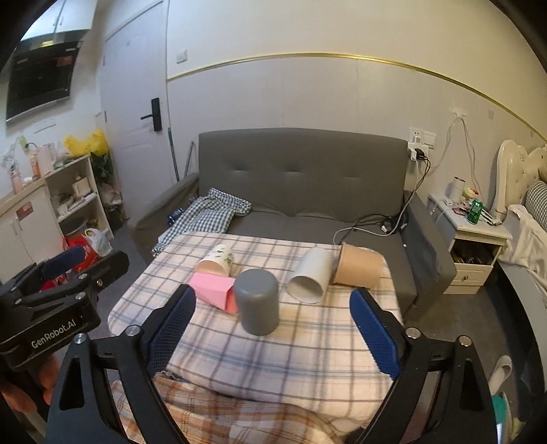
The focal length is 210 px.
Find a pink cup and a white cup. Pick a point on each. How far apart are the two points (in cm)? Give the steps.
Pink cup: pixel (215, 286), depth ≈ 34.9 cm
White cup: pixel (310, 275), depth ≈ 35.4 cm
Difference across the image ≈ 16.6 cm
Depth difference = 35.4 − 34.9 = 0.5 cm
Straight-line distance = √(difference across the image² + depth difference²) = √(16.6² + 0.5²) = 16.6 cm
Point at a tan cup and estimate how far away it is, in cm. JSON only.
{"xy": [357, 269], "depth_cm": 37.0}
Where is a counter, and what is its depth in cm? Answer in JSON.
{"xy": [307, 345], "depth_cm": 30.3}
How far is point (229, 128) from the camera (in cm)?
111.8
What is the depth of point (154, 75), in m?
1.014
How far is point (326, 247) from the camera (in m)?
0.530
